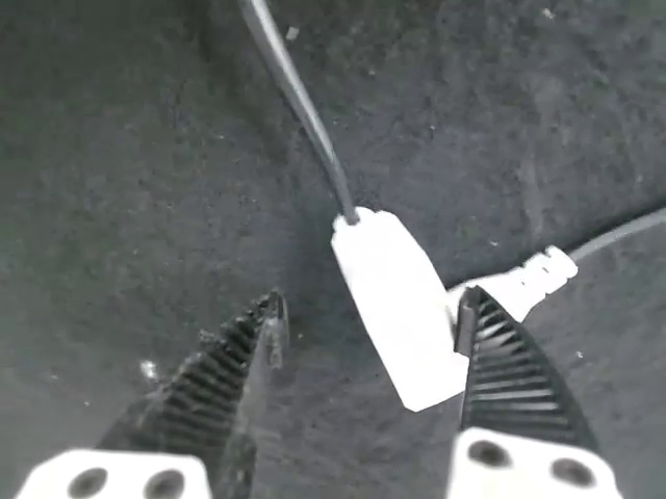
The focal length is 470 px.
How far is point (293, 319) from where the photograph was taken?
151 millimetres

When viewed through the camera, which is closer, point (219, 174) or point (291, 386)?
point (219, 174)

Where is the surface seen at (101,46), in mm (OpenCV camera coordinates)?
(-54, -47, 114)

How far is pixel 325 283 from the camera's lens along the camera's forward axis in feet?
0.48

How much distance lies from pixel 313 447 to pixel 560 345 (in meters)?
0.10

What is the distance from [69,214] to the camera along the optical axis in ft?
0.44

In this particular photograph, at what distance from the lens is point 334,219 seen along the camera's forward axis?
0.444 ft

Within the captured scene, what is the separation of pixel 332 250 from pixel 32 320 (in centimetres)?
9.8

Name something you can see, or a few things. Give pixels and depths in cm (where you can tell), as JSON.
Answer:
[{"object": "black cable", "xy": [297, 104]}, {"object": "white two-prong plug", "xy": [395, 301], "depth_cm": 12.5}]

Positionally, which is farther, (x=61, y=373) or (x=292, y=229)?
(x=61, y=373)

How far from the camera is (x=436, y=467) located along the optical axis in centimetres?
18.5

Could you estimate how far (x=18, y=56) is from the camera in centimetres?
11.4

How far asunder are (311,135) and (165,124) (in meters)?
0.04

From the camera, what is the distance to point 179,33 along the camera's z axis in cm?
11.2

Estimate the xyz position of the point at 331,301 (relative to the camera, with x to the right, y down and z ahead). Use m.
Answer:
(0.001, 0.019, 0.149)

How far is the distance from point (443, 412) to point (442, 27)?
128mm

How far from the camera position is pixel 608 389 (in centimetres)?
16.6
